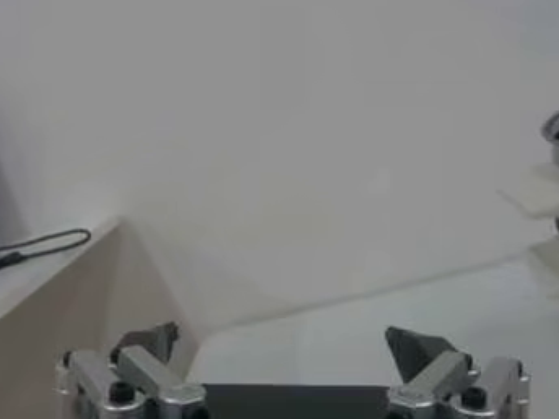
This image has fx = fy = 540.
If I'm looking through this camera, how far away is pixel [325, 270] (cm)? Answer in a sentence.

The z-distance from the camera to pixel [325, 270] is 73.8 cm.

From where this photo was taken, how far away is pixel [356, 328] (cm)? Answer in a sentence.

From the viewpoint of this photo, pixel [356, 328] is 65.0 cm away.

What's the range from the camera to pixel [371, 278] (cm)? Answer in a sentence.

In this image, the depth of pixel [371, 278] is roughly 73.1 cm.

